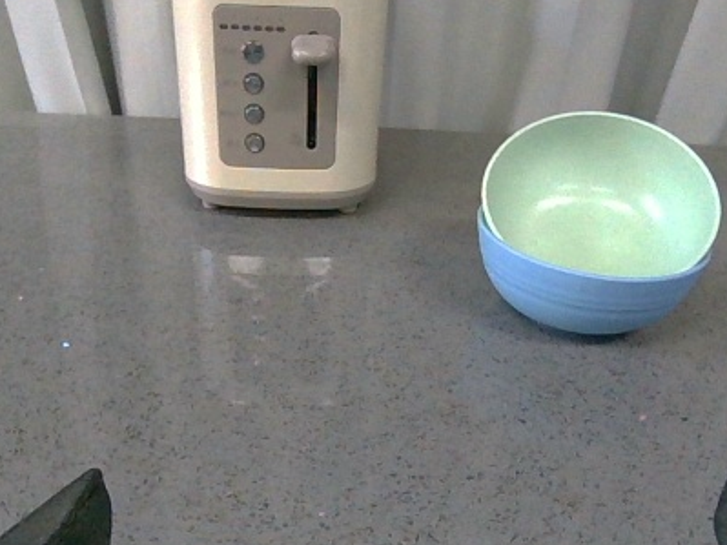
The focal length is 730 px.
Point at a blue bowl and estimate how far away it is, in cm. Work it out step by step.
Location: (576, 301)
Edges: (485, 264), (680, 300)
Apparent span = sqrt((680 - 485)**2 + (300 - 264)**2) = 198 px
Real span ~ 10.8 cm
Depth = focal length * real span / apparent span = 730 * 10.8 / 198 = 39.8 cm
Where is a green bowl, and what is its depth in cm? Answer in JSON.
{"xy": [591, 192], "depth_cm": 47.2}
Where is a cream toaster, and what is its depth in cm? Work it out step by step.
Location: (279, 13)
Edges: (177, 66), (381, 73)
Apparent span = sqrt((381 - 177)**2 + (73 - 66)**2) = 204 px
Real span ~ 14.3 cm
Depth = focal length * real span / apparent span = 730 * 14.3 / 204 = 51.2 cm
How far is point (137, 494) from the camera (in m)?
0.312
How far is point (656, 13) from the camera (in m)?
0.736
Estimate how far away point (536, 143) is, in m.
0.447
